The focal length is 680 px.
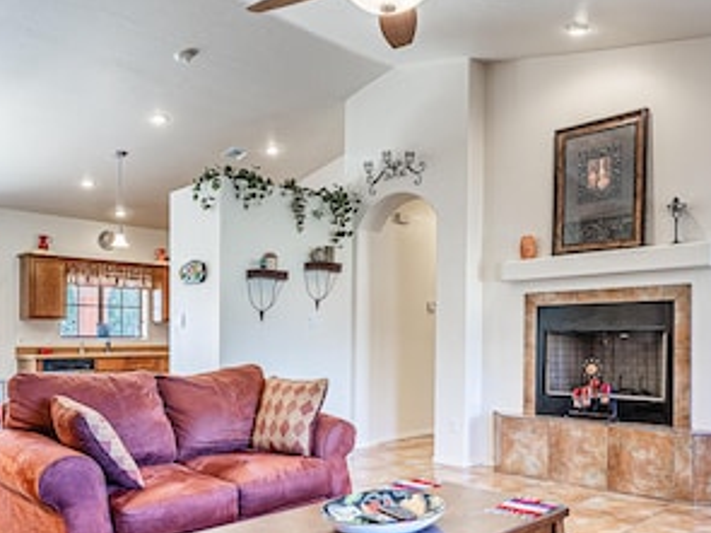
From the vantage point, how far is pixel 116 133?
6.29m

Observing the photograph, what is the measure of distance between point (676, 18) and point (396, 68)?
2.37 metres

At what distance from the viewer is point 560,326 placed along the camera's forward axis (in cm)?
529

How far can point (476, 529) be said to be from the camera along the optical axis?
209 cm

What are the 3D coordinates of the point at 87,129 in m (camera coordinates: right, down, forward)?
(-2.37, -1.19, 6.12)

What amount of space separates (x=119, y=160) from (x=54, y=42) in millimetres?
2170

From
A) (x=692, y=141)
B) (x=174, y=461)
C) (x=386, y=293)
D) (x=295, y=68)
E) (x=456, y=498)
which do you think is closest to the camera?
(x=456, y=498)

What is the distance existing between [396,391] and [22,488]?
4.70 m

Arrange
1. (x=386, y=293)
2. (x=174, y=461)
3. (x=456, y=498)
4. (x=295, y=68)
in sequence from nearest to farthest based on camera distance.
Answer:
(x=456, y=498) → (x=174, y=461) → (x=295, y=68) → (x=386, y=293)

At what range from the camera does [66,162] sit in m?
6.78

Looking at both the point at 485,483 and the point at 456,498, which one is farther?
the point at 485,483

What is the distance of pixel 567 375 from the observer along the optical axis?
531 cm

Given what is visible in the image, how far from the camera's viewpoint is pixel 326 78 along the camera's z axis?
19.7 ft

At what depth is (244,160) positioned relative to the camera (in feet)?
24.5

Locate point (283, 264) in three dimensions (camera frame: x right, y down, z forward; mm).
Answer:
(-632, -4, 5954)

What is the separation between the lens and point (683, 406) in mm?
4674

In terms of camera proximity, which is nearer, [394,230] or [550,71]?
[550,71]

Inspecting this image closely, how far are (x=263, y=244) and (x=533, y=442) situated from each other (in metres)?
2.70

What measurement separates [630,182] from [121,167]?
4.85 metres

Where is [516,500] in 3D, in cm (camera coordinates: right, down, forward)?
(58, 85, 243)

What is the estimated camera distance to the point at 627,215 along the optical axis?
16.3ft

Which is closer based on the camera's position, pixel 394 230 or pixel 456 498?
pixel 456 498

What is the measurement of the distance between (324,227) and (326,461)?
3.19 metres
